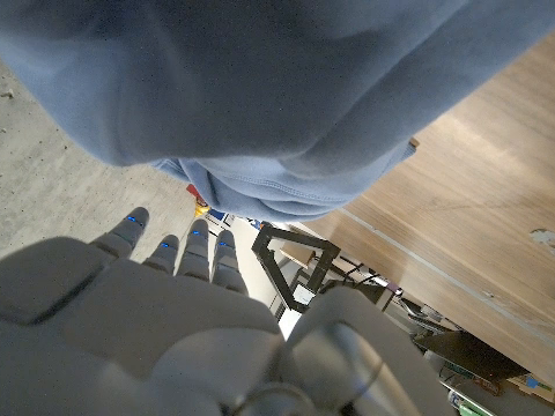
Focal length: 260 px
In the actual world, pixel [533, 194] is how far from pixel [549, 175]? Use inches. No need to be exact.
1 in
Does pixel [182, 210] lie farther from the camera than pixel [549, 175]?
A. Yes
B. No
A.
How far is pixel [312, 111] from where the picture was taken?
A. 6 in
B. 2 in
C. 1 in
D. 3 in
D.
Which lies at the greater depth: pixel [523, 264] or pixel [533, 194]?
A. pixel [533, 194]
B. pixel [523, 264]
B.
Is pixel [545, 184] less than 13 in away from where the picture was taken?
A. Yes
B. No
A.
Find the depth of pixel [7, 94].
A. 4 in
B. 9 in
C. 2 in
B.
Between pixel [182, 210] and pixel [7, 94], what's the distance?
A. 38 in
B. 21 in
A.
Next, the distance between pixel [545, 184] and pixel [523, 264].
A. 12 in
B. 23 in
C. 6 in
C.
